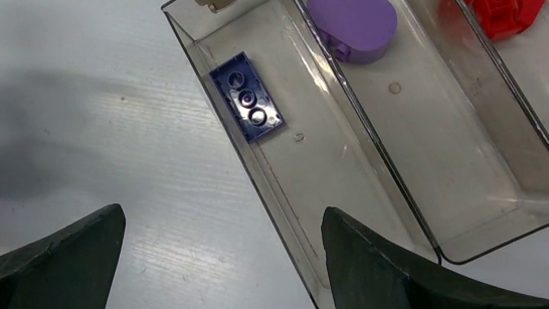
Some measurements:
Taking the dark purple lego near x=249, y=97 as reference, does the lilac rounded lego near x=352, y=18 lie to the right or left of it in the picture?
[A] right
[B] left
A

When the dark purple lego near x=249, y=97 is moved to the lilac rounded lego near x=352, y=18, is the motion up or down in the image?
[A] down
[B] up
B

